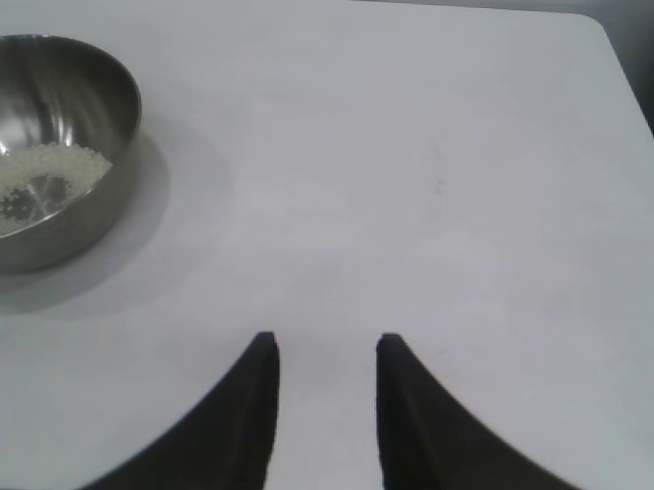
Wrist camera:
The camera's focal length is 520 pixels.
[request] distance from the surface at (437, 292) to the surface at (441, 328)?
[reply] about 2.8 cm
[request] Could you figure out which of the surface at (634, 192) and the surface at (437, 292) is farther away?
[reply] the surface at (634, 192)
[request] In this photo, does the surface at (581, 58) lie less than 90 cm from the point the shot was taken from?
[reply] yes
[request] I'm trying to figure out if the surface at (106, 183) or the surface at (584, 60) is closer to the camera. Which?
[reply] the surface at (106, 183)
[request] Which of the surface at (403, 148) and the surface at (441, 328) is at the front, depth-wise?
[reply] the surface at (441, 328)
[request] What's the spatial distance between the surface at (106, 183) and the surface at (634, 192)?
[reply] about 41.0 cm
